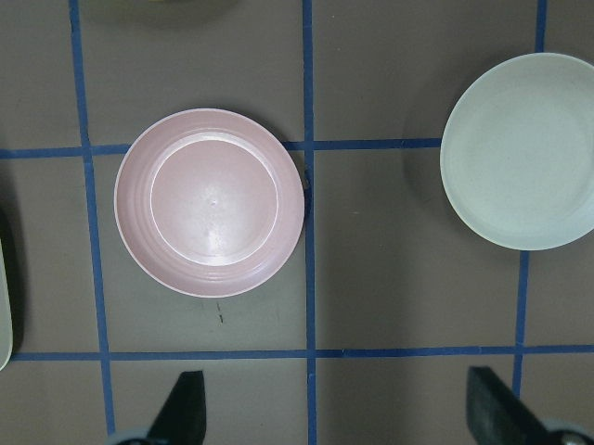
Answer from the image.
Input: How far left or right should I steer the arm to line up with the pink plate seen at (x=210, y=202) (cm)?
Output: 11.4 centimeters to the left.
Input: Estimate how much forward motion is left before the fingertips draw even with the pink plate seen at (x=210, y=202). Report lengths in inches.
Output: 12.7 inches.
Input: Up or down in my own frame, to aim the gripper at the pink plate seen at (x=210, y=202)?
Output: Up.
